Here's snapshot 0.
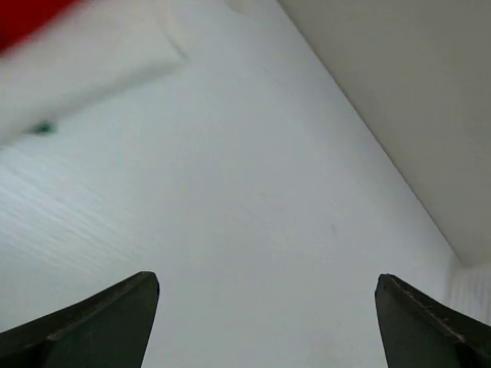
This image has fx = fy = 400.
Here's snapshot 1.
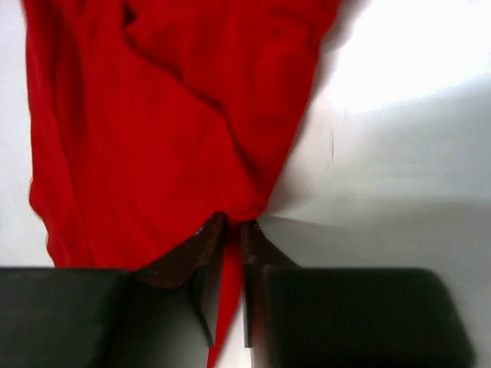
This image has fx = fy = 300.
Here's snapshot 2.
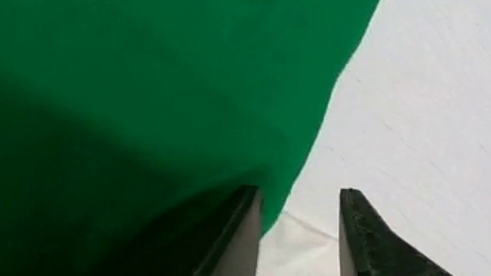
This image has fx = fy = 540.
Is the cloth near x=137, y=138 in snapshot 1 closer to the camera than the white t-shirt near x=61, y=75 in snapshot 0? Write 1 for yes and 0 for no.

1

